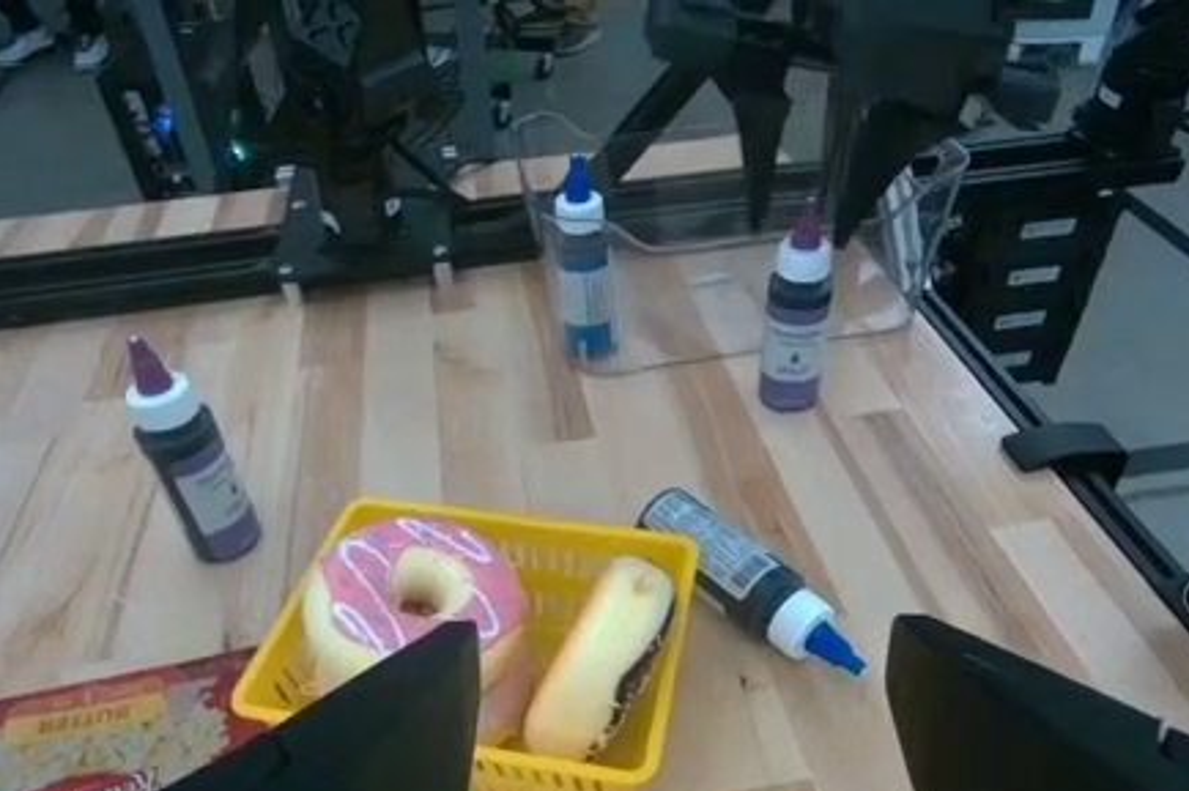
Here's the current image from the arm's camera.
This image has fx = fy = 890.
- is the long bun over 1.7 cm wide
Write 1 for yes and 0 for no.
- 1
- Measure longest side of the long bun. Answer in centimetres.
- 7.5 cm
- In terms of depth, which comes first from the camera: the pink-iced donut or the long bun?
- the long bun
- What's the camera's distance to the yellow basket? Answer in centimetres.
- 30.8 cm
